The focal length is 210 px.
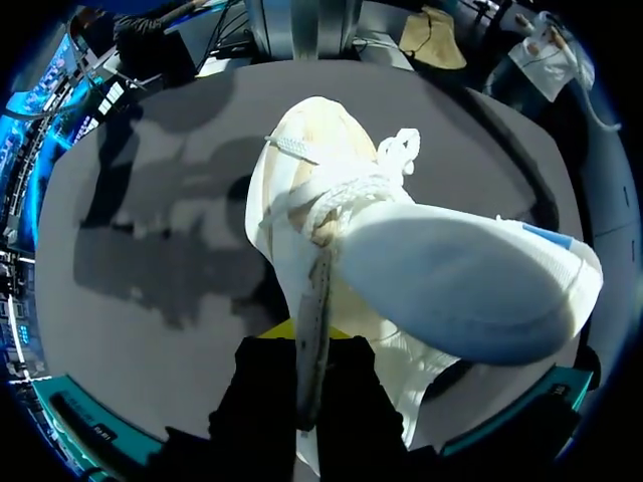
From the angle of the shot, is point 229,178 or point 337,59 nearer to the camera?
point 229,178

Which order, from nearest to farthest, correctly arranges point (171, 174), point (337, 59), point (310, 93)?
point (171, 174)
point (310, 93)
point (337, 59)

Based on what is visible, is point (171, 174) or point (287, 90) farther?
point (287, 90)

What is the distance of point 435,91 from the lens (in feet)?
0.83

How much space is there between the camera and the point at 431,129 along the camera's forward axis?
233mm

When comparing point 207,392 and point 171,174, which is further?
point 171,174

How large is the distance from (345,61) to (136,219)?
39.4cm

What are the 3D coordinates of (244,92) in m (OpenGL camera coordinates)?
(-0.100, 0.211, -0.239)

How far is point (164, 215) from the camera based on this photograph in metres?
0.20

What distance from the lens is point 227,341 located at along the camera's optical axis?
0.591 feet

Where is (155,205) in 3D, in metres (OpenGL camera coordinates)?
(-0.196, 0.043, -0.205)

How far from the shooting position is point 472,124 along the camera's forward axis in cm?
24.3

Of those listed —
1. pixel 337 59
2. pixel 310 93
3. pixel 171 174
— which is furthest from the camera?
pixel 337 59

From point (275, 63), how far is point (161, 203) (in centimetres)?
27.7

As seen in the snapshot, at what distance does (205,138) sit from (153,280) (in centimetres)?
18.5

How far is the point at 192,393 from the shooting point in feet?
0.54

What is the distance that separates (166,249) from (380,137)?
28.1 centimetres

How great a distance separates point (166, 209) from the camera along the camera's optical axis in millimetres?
204

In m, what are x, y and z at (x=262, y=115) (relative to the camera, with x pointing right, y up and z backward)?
(-0.065, 0.156, -0.229)

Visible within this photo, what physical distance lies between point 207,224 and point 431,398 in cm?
32.1

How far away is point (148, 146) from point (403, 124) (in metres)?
0.37

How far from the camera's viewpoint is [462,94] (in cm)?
25.8

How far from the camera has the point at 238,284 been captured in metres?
0.19
